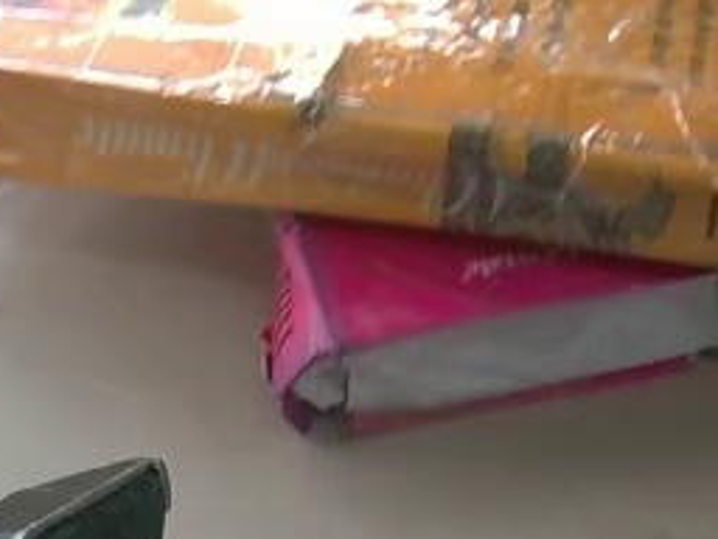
Could you estimate how far the spot at (x=408, y=433) is from the camera (m)?
0.205
Does the spot at (x=147, y=68) lie beyond 0.5 m of the camera? Reply YES or NO.
NO.
need distance the spot at (x=262, y=192) to the spot at (x=71, y=46)
[m]
0.045
The spot at (x=71, y=46) is how far from the camera (m)?
0.214
The spot at (x=262, y=192) closer than 0.4 m to the lens? Reply YES or NO.
YES.
